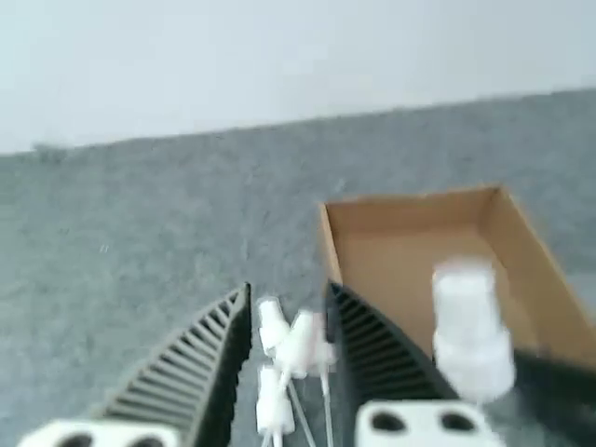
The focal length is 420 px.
Relative to the camera, is pixel (495, 255) nearer than pixel (382, 109)? Format: JSON Answer: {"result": true}
Relative to the camera, is pixel (346, 98) nearer than pixel (104, 230)? Format: JSON Answer: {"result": false}
Relative to the camera, is pixel (502, 295) nearer than pixel (409, 134)? Format: JSON Answer: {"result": true}
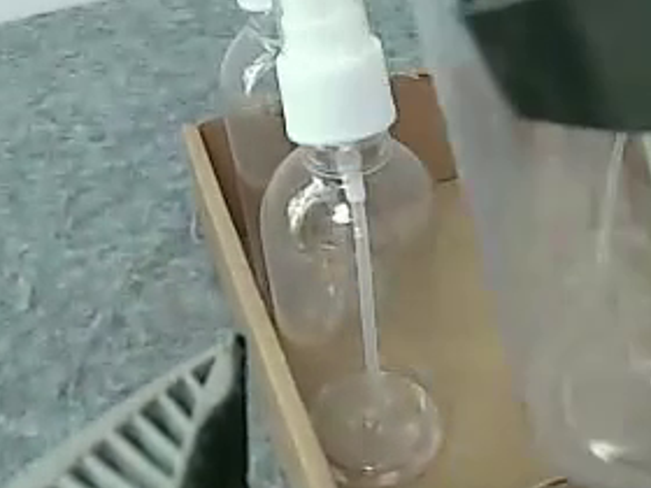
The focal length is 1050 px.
Relative to the camera, is pixel (352, 168) nearer than pixel (503, 29)? Format: JSON Answer: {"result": false}
Relative to the camera, is pixel (352, 98) nearer than pixel (36, 407)? Format: JSON Answer: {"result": true}
Relative to the camera, is pixel (77, 112) nearer than pixel (56, 333)? Format: JSON Answer: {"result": false}
